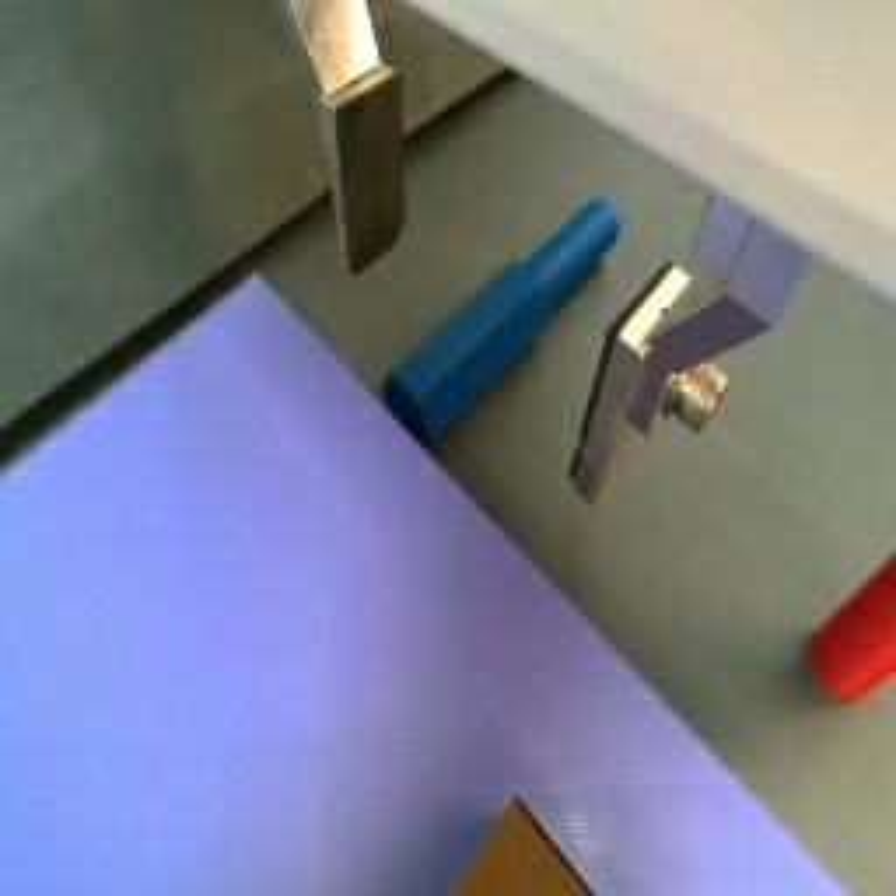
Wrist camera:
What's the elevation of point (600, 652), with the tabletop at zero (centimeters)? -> It's 5.4 centimeters up.
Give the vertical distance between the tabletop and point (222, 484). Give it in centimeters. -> Its height is 5.4 centimeters.
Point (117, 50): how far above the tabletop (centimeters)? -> It's 5.4 centimeters up.
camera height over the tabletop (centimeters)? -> It's 13.9 centimeters up.
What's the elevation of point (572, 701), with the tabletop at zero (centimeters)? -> Its height is 5.4 centimeters.
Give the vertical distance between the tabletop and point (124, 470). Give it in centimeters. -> It's 5.4 centimeters up.
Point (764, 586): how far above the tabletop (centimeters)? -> It's 0.0 centimeters up.
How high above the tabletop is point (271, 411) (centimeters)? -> Its height is 5.4 centimeters.
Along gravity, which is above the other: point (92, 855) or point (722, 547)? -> It's point (92, 855).
